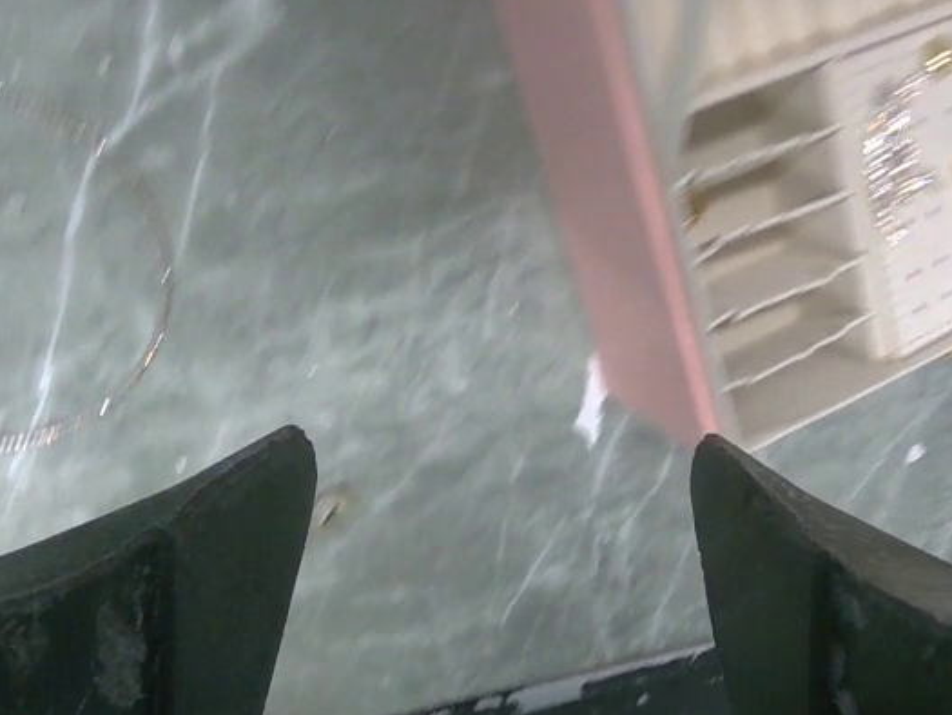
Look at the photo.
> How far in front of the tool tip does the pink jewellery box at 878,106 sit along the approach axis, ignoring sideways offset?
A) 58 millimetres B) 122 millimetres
B) 122 millimetres
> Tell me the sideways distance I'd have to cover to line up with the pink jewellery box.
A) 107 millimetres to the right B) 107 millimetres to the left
A) 107 millimetres to the right
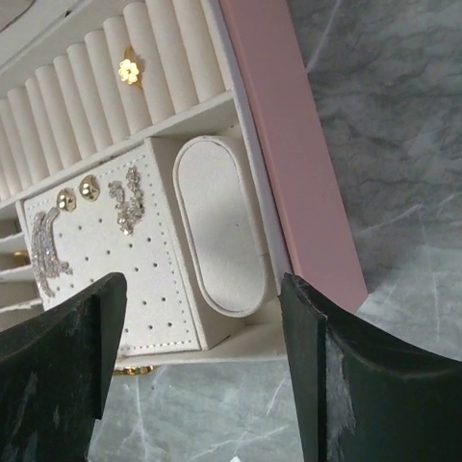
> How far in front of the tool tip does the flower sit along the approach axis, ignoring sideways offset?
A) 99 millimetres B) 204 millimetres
A) 99 millimetres
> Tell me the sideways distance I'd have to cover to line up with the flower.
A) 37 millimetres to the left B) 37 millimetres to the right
A) 37 millimetres to the left
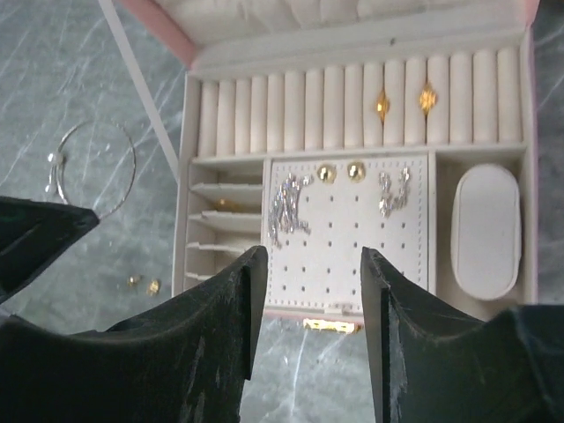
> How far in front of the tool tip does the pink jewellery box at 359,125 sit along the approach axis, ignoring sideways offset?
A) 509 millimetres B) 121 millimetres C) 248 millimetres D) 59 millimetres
B) 121 millimetres
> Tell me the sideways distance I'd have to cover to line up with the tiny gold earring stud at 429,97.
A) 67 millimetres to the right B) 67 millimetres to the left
A) 67 millimetres to the right
